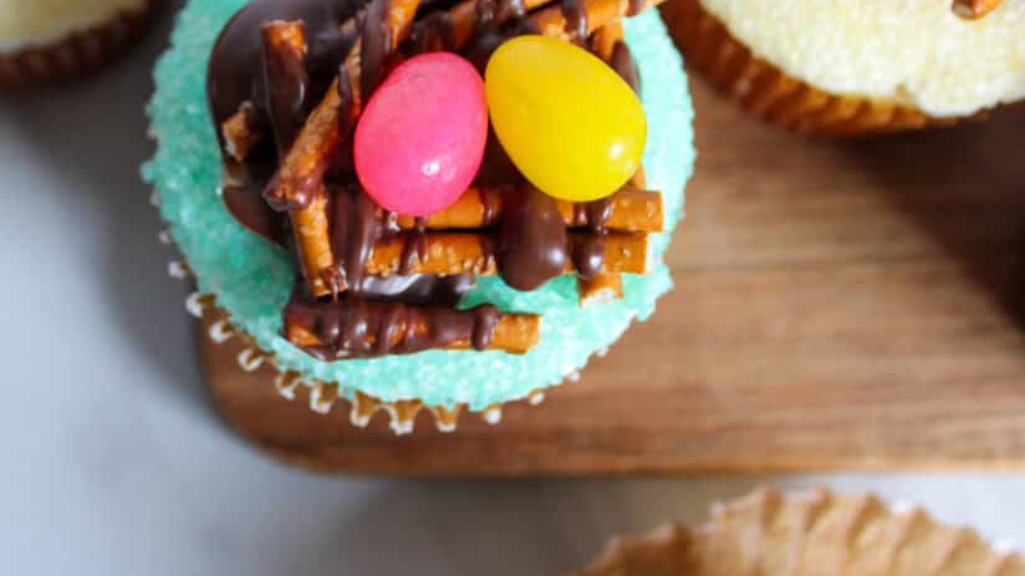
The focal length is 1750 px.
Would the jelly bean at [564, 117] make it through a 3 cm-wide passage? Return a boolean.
true

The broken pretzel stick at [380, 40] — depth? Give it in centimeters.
20 cm

